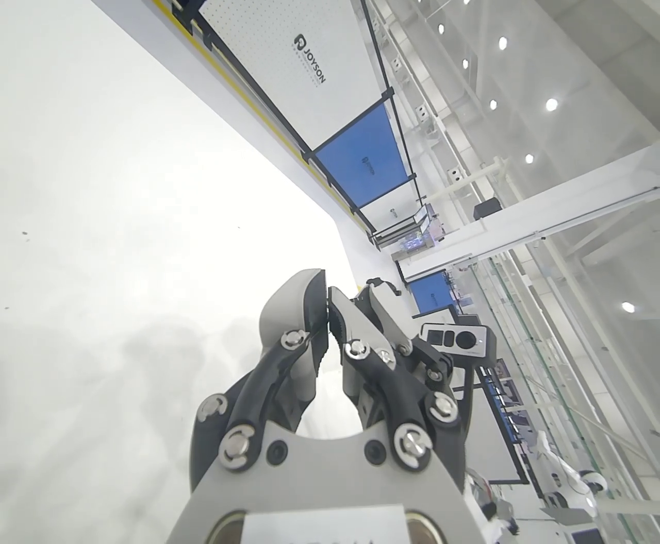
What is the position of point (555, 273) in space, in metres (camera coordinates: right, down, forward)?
(4.064, -0.254, 4.089)

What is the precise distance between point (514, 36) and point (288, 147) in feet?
12.632

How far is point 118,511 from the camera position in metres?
0.132

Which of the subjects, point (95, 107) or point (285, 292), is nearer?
point (285, 292)

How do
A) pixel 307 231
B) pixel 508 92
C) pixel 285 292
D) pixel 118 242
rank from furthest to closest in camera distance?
pixel 508 92 > pixel 307 231 > pixel 118 242 > pixel 285 292

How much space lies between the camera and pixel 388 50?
4.207 meters

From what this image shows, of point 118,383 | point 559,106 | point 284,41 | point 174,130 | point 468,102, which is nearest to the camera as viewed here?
point 118,383

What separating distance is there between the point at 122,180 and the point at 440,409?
0.968 feet

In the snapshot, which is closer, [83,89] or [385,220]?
[83,89]

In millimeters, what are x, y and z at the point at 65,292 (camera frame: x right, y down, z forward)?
(-174, 3, 151)

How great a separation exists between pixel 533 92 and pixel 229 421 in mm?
5253

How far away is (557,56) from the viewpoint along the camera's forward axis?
2770 millimetres

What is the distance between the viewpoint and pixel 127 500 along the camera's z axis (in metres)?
0.138

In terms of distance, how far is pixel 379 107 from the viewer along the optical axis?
223.4 centimetres

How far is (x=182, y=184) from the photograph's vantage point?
26.7cm

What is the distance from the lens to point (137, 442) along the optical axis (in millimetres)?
154

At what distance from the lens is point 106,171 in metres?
0.200

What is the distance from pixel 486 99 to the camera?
4037mm

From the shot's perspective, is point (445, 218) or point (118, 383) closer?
point (118, 383)

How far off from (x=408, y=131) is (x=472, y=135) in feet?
4.191

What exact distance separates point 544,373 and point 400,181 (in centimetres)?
454.3

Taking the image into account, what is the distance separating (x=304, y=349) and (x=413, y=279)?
468.4 cm

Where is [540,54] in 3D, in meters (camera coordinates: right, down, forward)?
(2.841, -3.126, 2.949)
